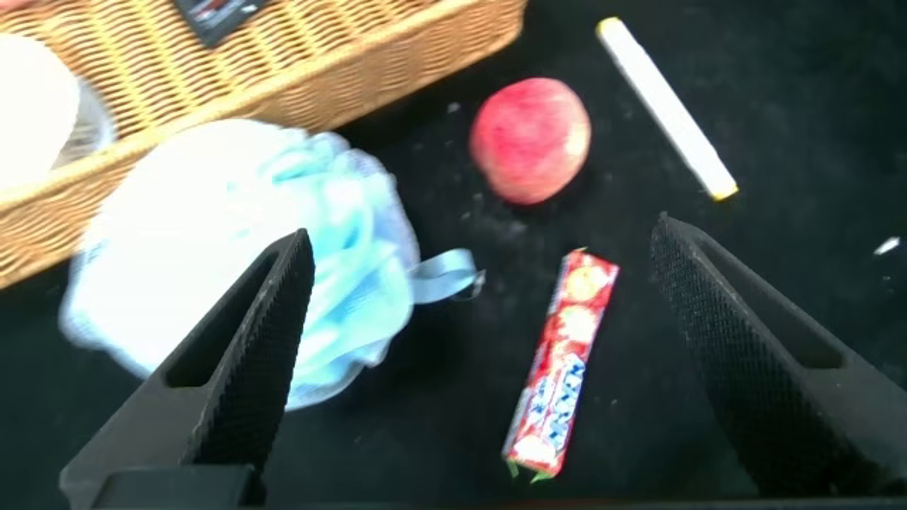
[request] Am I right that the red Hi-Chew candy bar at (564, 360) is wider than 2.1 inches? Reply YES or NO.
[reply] NO
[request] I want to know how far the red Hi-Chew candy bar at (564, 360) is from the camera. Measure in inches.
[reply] 10.2 inches
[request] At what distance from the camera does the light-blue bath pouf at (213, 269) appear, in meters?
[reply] 0.178 meters
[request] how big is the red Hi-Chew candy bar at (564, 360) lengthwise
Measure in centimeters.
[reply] 12.7 centimeters
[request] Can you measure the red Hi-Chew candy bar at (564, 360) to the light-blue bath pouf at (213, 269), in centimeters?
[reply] 18.7 centimeters
